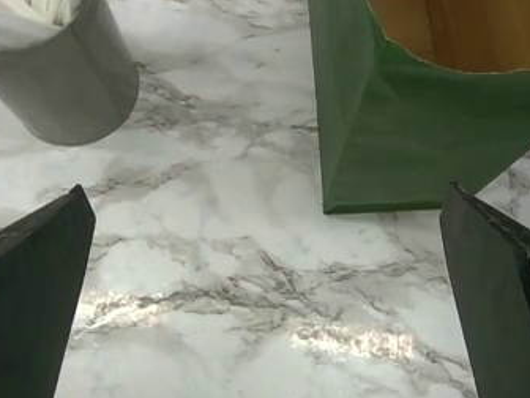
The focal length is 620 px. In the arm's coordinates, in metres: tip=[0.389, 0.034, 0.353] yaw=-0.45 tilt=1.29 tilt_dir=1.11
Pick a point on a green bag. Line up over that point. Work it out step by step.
Green bag: at (472, 5)
Where the gripper would land: (273, 341)
Gap right in the picture ~ 0.146 m
Gap up in the picture ~ 0.218 m
Picture right, in the arm's axes = (cos(yaw), sin(yaw)) = (cos(-0.45), sin(-0.45)) = (0.900, -0.435)
Picture up, in the arm's axes = (-sin(yaw), cos(yaw)) = (0.435, 0.900)
Move = gap right * picture right + gap up * picture up = 0.146 * (0.900, -0.435) + 0.218 * (0.435, 0.900) = (0.226, 0.133) m
New position = tip + move = (0.389, 0.034) + (0.226, 0.133) = (0.615, 0.167) m
Length of the move = sqrt(0.226**2 + 0.133**2) = 0.262 m
Lined up before the move (within 0.02 m)? 0.262 >= 0.02, so no
